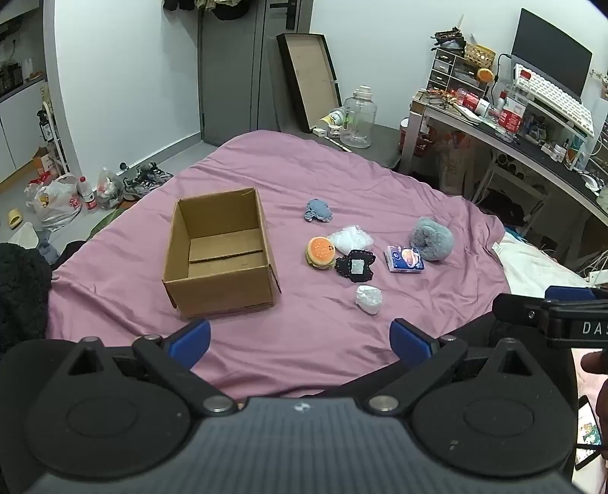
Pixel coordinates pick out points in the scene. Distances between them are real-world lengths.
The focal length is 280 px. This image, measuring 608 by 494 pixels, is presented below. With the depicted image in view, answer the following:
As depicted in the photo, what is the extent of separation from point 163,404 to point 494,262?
0.702m

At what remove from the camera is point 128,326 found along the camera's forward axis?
0.367 metres

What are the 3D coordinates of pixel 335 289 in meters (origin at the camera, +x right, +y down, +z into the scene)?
(0.056, 0.059, 0.454)

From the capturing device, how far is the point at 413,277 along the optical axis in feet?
1.638

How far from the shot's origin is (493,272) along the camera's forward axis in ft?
1.718

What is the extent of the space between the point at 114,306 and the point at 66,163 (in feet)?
4.653

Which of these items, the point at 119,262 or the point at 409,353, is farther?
the point at 119,262

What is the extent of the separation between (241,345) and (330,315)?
5.49 inches

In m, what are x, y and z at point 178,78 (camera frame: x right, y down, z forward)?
(-0.740, -1.060, 1.352)

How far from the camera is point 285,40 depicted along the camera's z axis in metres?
0.794

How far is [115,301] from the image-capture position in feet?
1.311

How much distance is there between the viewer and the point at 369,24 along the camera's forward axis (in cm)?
88.1

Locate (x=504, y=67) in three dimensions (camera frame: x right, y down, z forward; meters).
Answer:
(0.773, -0.705, 0.682)

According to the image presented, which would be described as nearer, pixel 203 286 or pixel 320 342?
pixel 203 286

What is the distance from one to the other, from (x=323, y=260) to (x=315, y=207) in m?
0.155

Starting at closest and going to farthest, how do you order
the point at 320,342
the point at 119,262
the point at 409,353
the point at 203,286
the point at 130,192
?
1. the point at 409,353
2. the point at 203,286
3. the point at 320,342
4. the point at 119,262
5. the point at 130,192

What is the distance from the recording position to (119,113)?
1144 millimetres

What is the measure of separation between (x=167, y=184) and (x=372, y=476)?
73.5 centimetres

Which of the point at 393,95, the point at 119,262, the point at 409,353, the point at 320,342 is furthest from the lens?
the point at 393,95

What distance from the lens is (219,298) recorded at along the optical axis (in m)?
0.381

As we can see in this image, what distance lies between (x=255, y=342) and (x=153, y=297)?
7.67 inches

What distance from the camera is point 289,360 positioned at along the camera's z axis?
368mm

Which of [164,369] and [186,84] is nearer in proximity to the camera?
[164,369]
